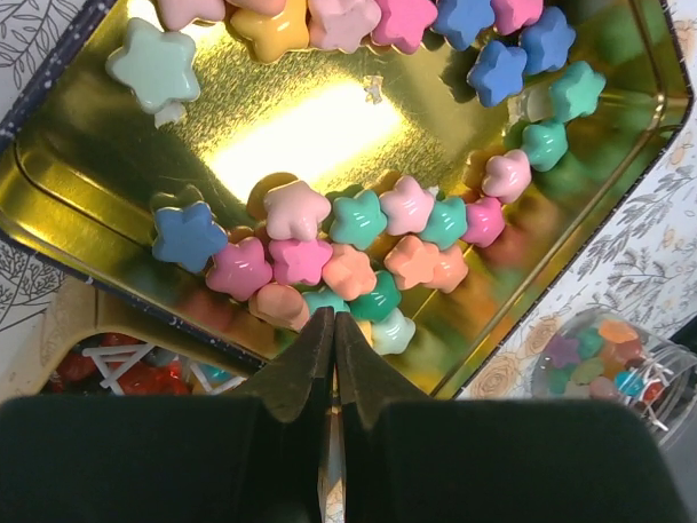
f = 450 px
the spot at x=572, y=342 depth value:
11.3 inches
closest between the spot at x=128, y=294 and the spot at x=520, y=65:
the spot at x=128, y=294
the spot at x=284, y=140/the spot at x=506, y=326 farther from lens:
the spot at x=506, y=326
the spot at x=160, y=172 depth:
5.6 inches
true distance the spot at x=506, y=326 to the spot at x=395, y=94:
4.0 inches
